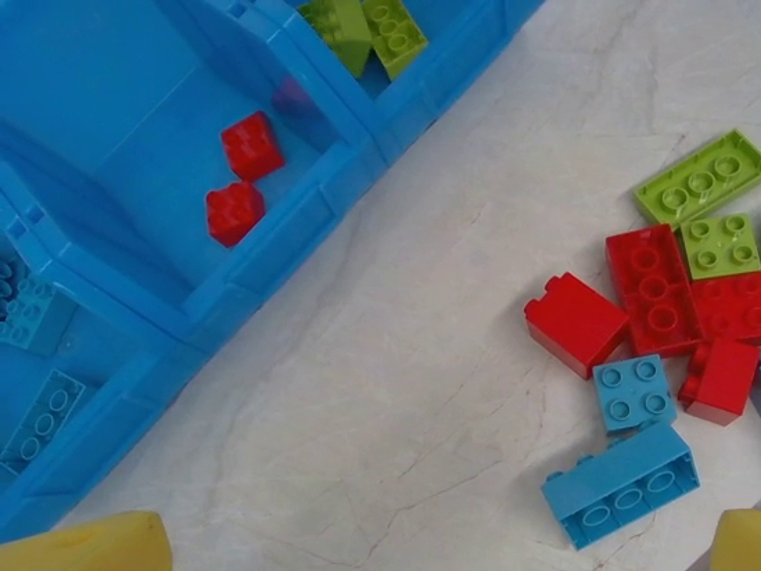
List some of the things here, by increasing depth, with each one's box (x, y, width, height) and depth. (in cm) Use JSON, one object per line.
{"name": "blue toy brick", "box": [542, 423, 157, 126], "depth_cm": 22.9}
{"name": "red toy brick", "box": [678, 338, 82, 87], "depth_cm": 23.6}
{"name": "blue toy brick", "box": [593, 355, 83, 79], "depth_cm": 25.4}
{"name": "red toy brick", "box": [524, 273, 104, 107], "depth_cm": 25.9}
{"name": "red toy brick", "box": [606, 225, 97, 131], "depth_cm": 26.6}
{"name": "blue plastic bin", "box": [252, 0, 290, 162], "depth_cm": 30.5}
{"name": "blue plastic bin", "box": [0, 237, 207, 305], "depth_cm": 32.8}
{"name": "blue toy brick", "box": [0, 370, 94, 103], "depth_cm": 33.5}
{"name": "red toy brick", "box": [207, 182, 58, 65], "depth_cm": 34.9}
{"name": "green toy brick", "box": [363, 0, 65, 80], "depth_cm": 36.0}
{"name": "green toy brick", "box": [298, 0, 75, 78], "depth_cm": 36.1}
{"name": "red toy brick", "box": [220, 111, 64, 71], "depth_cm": 36.5}
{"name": "blue toy brick", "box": [0, 276, 76, 79], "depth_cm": 36.7}
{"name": "blue plastic bin", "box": [0, 0, 385, 352], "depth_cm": 40.9}

